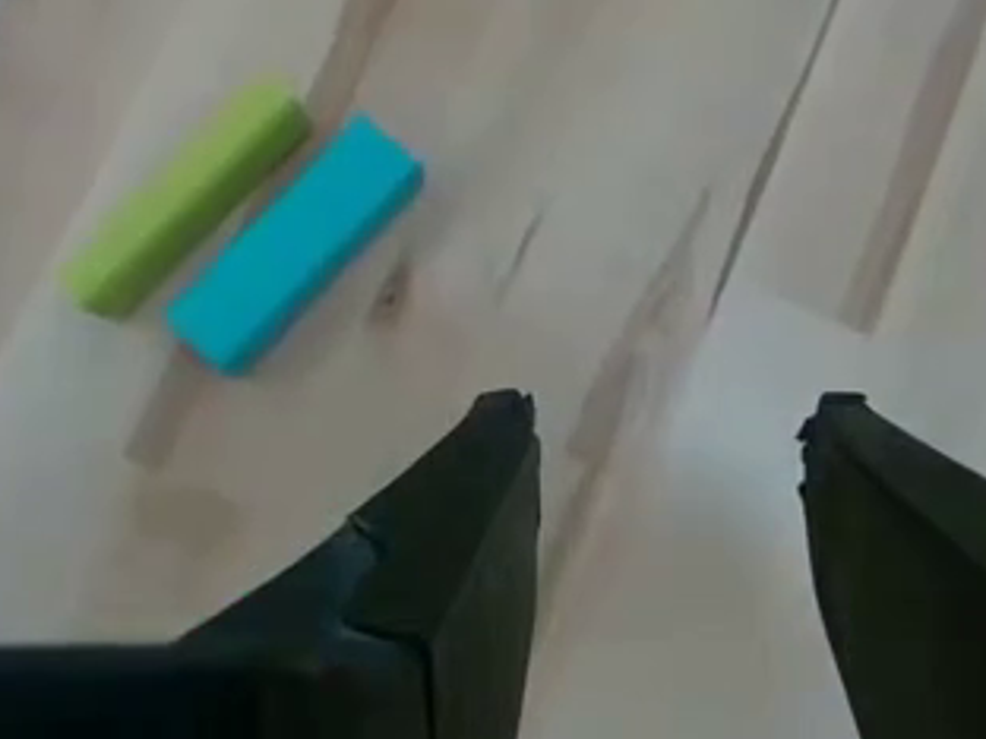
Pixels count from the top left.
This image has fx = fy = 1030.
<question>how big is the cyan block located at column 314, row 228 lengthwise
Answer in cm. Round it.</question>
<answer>8 centimetres</answer>
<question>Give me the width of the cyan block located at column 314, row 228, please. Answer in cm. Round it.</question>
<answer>3 centimetres</answer>
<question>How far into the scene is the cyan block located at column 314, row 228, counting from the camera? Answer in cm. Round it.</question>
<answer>27 centimetres</answer>
